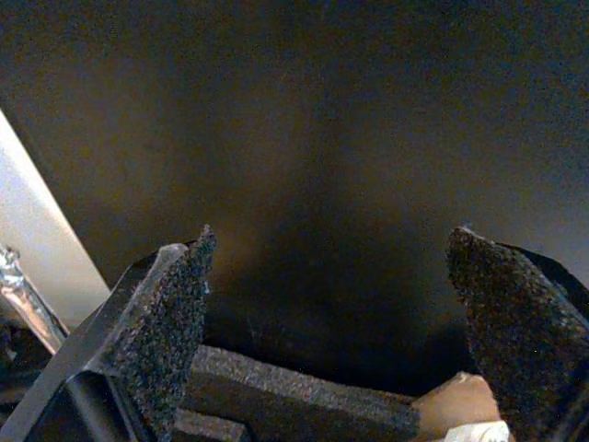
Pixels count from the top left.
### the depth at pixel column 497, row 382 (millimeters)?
85

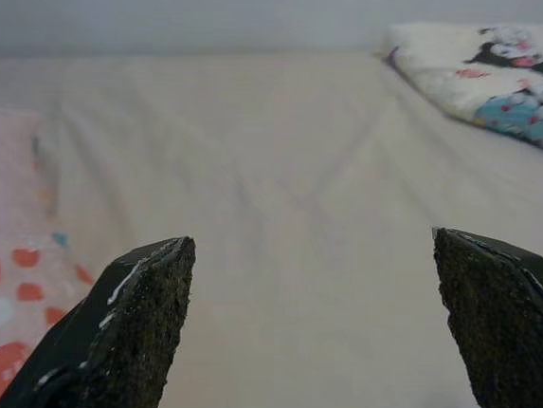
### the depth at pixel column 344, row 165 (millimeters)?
642

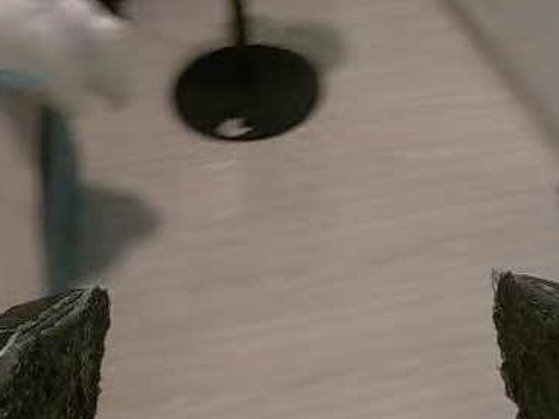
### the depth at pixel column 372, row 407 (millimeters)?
870

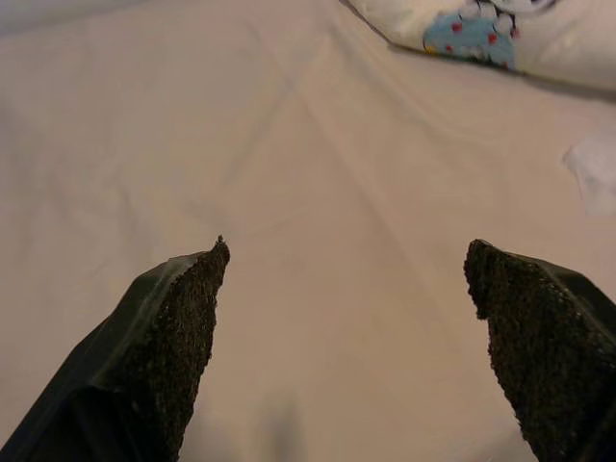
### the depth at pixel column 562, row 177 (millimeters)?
454

